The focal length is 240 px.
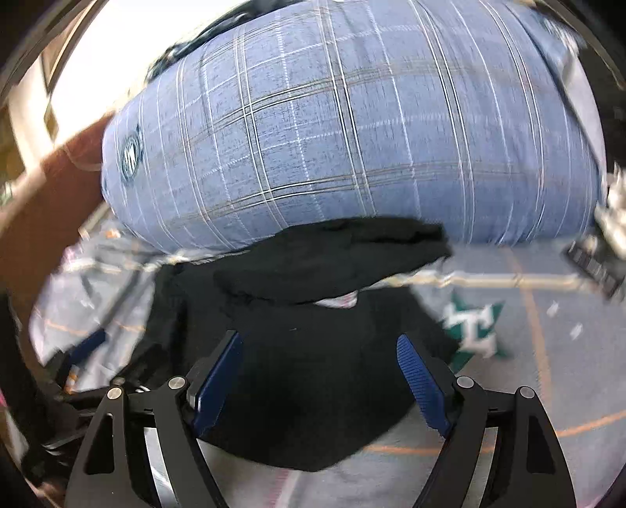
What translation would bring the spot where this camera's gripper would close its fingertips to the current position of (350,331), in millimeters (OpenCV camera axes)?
(32, 29, 117)

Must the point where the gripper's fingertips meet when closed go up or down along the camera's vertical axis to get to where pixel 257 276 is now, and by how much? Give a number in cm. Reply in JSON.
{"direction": "up", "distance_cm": 2.7}

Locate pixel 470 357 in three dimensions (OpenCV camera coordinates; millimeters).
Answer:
(149, 87, 192)

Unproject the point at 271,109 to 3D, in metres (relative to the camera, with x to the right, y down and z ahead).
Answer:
(-0.074, -0.250, 0.312)

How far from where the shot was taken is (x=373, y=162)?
31.0 cm

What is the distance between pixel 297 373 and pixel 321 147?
0.301 meters

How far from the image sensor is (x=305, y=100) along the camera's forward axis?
0.960ft

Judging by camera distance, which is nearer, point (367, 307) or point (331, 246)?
point (367, 307)

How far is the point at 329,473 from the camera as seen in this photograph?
0.156 m

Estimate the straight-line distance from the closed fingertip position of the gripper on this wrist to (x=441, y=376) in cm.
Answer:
7.0

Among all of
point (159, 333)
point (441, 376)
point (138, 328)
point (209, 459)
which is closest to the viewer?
point (441, 376)

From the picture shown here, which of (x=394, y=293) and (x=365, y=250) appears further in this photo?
(x=365, y=250)

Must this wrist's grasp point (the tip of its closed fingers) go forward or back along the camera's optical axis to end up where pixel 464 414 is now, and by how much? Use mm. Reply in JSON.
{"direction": "back", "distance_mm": 74}

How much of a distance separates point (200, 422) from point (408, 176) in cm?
34.4

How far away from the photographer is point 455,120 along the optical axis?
243mm

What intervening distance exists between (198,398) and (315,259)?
1.008 ft

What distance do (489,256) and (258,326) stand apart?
0.334m

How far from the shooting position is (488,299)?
0.756 feet

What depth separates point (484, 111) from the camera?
0.721 ft

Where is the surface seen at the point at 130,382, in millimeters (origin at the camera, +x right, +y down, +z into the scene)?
(-265, 160, 233)

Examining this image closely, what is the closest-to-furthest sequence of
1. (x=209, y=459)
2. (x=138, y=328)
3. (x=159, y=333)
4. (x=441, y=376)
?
(x=441, y=376), (x=209, y=459), (x=159, y=333), (x=138, y=328)

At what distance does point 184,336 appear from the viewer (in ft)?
0.982

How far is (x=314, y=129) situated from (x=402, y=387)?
0.345 m

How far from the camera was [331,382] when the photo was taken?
0.697 ft

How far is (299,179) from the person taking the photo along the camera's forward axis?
356mm

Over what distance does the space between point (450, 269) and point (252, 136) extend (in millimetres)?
359

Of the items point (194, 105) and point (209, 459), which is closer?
point (209, 459)
